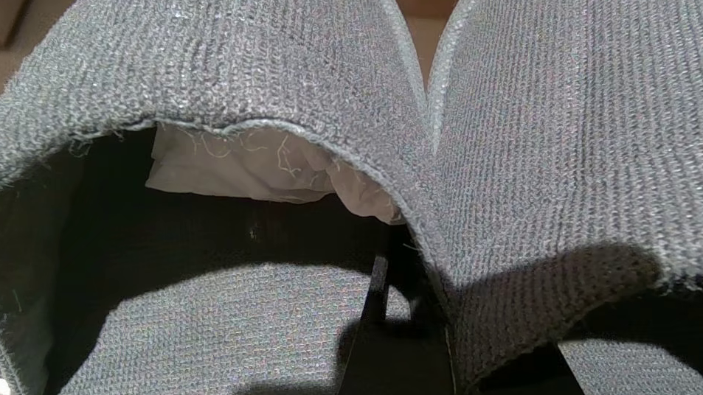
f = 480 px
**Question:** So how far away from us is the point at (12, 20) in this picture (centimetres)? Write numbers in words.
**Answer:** Eighty-three centimetres

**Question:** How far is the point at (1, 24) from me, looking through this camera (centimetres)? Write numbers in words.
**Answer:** Eighty-one centimetres

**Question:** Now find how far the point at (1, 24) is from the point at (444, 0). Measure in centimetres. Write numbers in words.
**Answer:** Seventy-one centimetres

